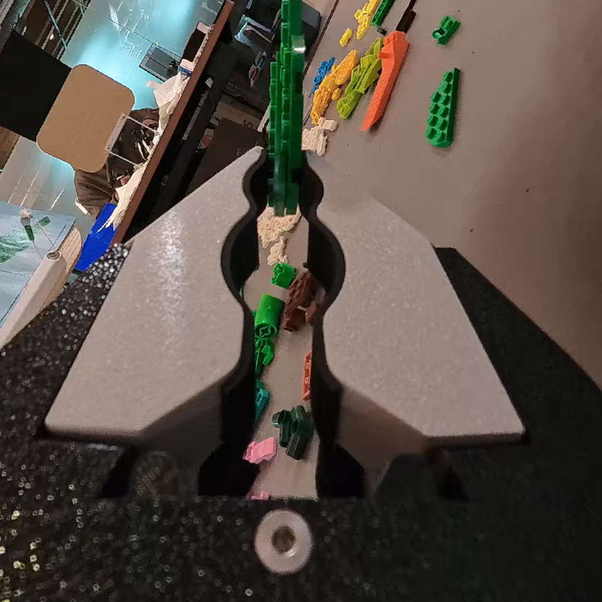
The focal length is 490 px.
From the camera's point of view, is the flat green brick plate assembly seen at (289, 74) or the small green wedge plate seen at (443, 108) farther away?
the small green wedge plate
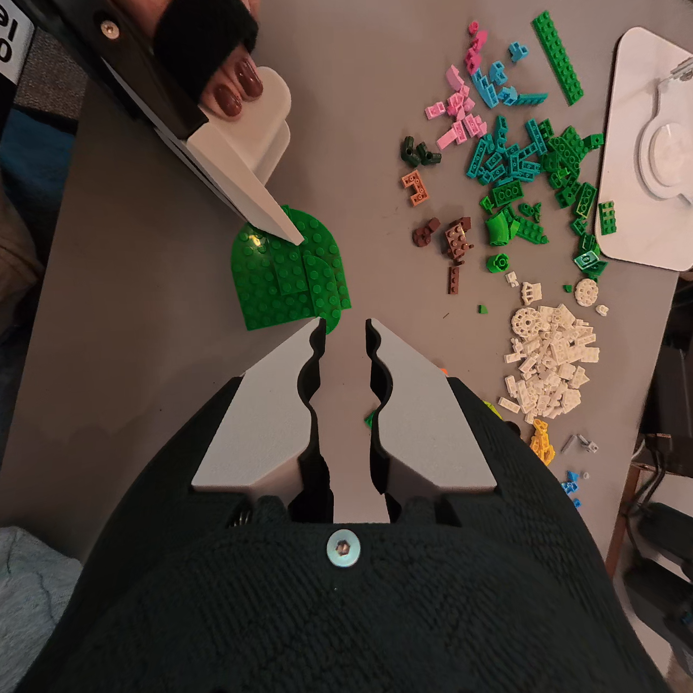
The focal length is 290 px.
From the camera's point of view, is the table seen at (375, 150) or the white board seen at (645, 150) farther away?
the white board
